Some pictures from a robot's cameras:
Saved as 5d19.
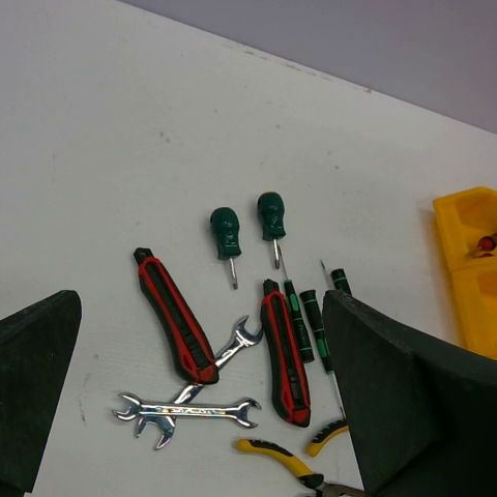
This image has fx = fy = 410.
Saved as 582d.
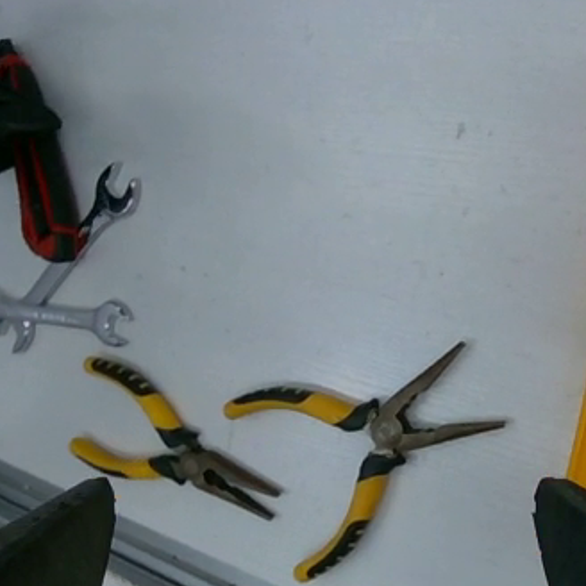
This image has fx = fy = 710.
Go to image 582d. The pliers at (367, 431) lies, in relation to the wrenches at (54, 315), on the right side of it in the image.
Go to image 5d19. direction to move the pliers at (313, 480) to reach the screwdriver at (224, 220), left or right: left
